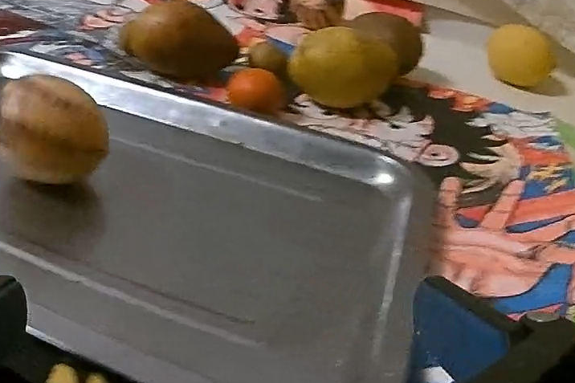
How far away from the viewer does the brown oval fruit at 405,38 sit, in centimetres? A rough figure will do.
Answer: 43 cm
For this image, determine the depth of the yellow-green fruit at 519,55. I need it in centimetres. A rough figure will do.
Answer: 47 cm
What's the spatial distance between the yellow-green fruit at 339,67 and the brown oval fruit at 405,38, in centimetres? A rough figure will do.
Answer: 10 cm
